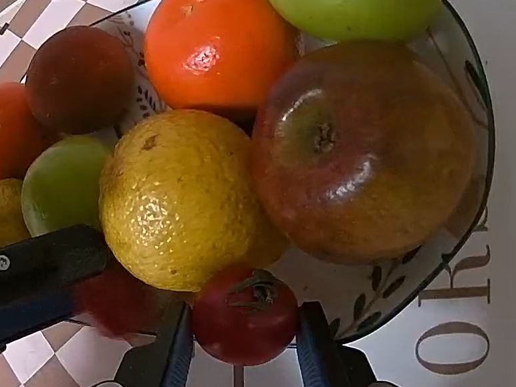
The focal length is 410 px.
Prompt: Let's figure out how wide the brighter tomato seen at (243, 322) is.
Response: 30 millimeters

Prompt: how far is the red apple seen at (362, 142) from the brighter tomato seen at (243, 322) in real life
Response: 58 millimeters

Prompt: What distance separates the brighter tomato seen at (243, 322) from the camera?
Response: 113 millimeters

